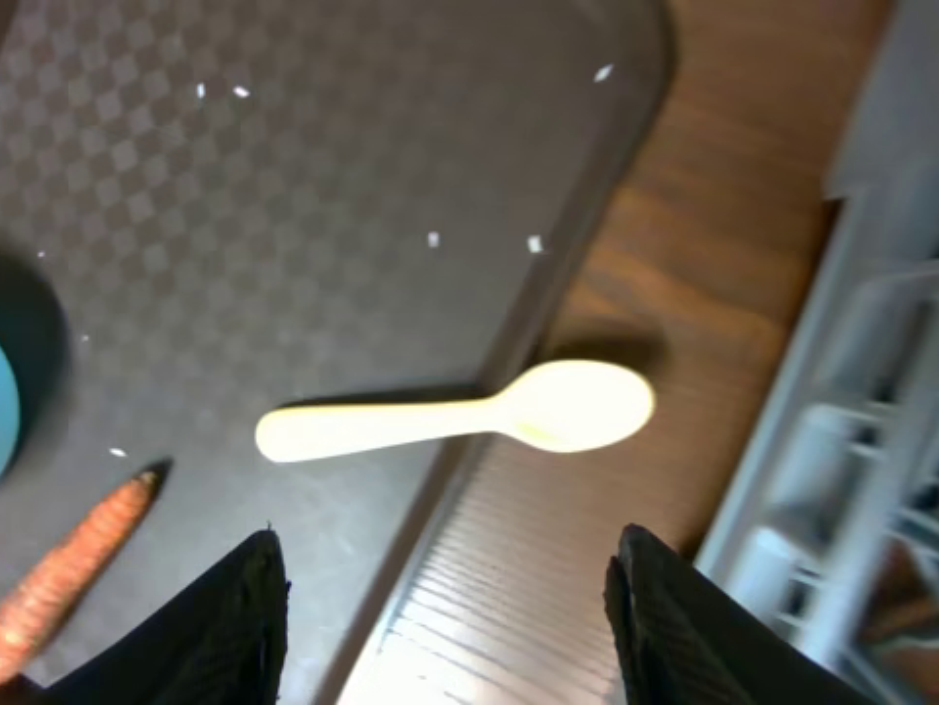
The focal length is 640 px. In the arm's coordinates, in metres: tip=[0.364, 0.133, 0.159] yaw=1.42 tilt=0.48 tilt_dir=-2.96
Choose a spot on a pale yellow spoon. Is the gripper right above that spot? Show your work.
Pale yellow spoon: at (572, 408)
Spot straight below the gripper: (508, 442)
Gap right in the image ≈ 0.025 m
Gap up in the image ≈ 0.016 m
Image right, in the arm's axes = (cos(yaw), sin(yaw)) = (cos(1.42), sin(1.42)) = (0.150, 0.989)
Image up, in the arm's axes = (-sin(yaw), cos(yaw)) = (-0.989, 0.150)
Move = gap right × image right + gap up × image up = 0.025 × (0.150, 0.989) + 0.016 × (-0.989, 0.150) = (-0.012, 0.027) m
Target = tip + move = (0.364, 0.133) + (-0.012, 0.027) = (0.352, 0.160) m
Distance to move = √((-0.012)² + 0.027²) = 0.030 m
Lined up (within 0.02 m)? 0.030 ≥ 0.02, so no
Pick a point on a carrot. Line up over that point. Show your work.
Carrot: at (6, 643)
Spot straight below the gripper: (508, 442)
Gap right in the image ≈ -0.219 m
Gap up in the image ≈ -0.092 m
Image right, in the arm's axes = (cos(yaw), sin(yaw)) = (cos(1.42), sin(1.42)) = (0.150, 0.989)
Image up, in the arm's axes = (-sin(yaw), cos(yaw)) = (-0.989, 0.150)
Move = gap right × image right + gap up × image up = -0.219 × (0.150, 0.989) + (-0.092) × (-0.989, 0.150) = (0.058, -0.230) m
Target = tip + move = (0.364, 0.133) + (0.058, -0.230) = (0.422, -0.097) m
Distance to move = √(0.058² + (-0.230)²) = 0.237 m
Lined up before moving (within 0.02 m)? 0.237 ≥ 0.02, so no
